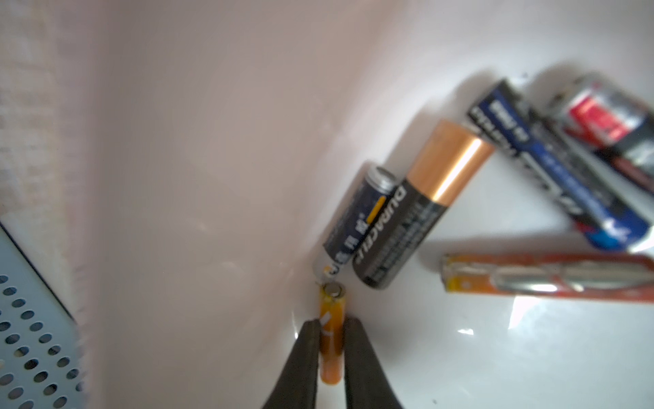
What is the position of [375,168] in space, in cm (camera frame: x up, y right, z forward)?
(0.9, 1.4, 6.8)

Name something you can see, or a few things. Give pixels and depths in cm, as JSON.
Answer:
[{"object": "small orange battery", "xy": [332, 342], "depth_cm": 8.5}]

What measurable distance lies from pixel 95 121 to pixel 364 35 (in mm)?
147

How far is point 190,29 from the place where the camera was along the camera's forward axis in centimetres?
8.3

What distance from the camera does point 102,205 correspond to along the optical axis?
14.5cm

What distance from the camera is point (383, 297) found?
0.266ft

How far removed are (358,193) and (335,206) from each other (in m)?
0.01

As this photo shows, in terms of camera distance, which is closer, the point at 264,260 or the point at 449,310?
the point at 449,310

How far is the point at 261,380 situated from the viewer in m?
0.13

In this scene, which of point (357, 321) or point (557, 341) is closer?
point (557, 341)

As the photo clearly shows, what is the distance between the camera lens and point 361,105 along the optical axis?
6.7 cm

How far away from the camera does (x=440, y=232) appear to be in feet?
0.22

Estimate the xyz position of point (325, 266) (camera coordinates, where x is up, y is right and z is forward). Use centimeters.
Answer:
(-2.1, -0.1, 8.1)

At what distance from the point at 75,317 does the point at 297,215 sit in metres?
0.30

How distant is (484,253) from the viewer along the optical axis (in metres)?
0.06

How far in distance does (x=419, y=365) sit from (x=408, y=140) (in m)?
0.07

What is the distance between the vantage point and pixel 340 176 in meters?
0.08

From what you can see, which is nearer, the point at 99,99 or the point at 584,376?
the point at 584,376
